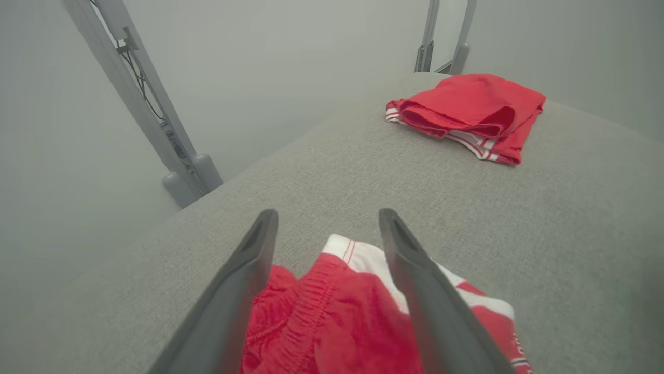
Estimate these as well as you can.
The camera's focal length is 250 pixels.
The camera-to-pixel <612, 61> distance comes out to 604 mm.
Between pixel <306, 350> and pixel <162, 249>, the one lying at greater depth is pixel <162, 249>.
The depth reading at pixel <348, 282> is 129 mm.
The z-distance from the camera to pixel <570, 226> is 242 mm.
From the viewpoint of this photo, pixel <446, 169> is 302 mm away.
